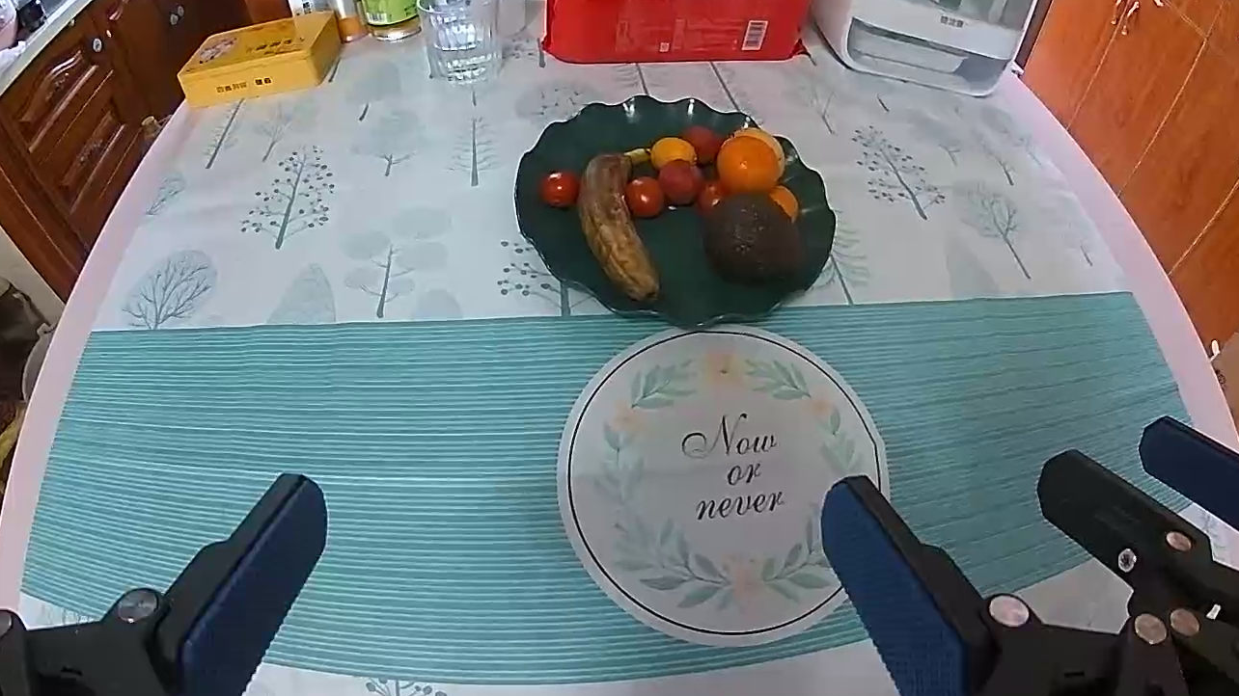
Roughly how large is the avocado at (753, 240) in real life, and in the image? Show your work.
Real span ≈ 5.8 cm
Edges: (753, 194), (753, 281)
Span in pixels = 281 - 194 = 87 px
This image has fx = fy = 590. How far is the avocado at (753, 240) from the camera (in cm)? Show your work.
Depth = focal length × real span / span in pixels = 590 × 5.8 / 87 = 39.3 cm
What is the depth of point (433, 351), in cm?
38.1
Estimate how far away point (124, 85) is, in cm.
124.3
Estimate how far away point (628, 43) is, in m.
0.564
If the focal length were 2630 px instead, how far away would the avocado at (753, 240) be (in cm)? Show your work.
Depth = focal length × real span / span in pixels = 2630 × 5.8 / 87 = 175.3 cm
